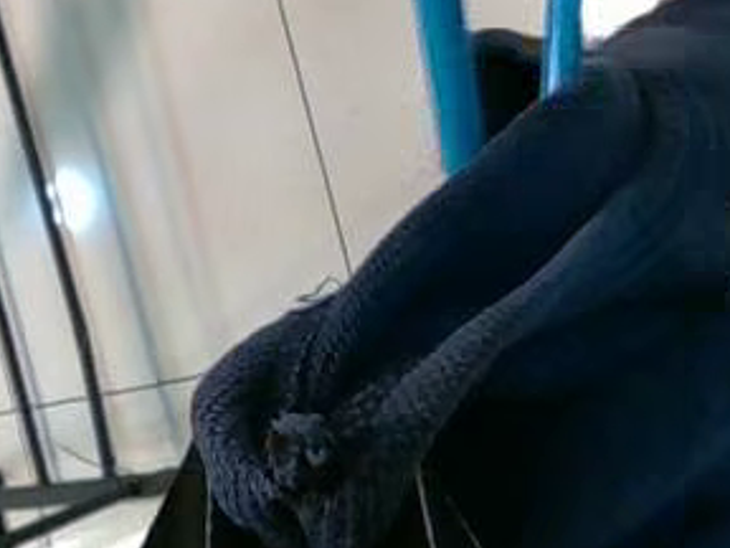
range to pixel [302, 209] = 1.04 m.
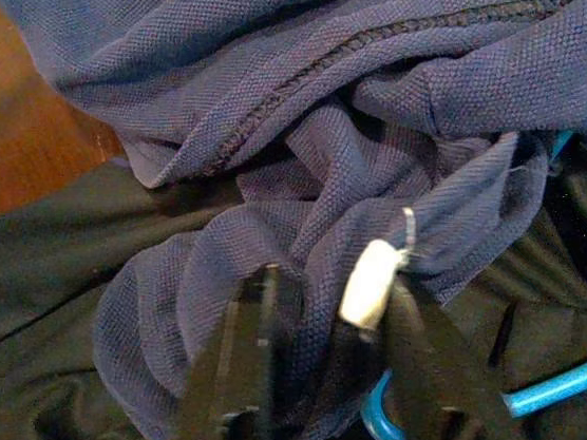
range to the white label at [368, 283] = 0.09 m.
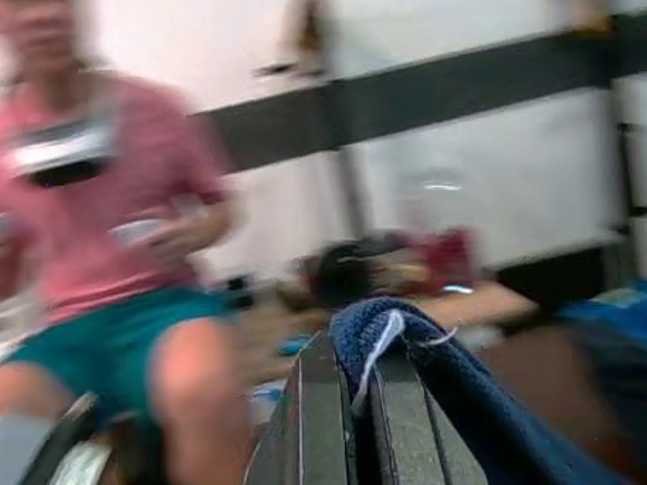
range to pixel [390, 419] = 0.08 m.
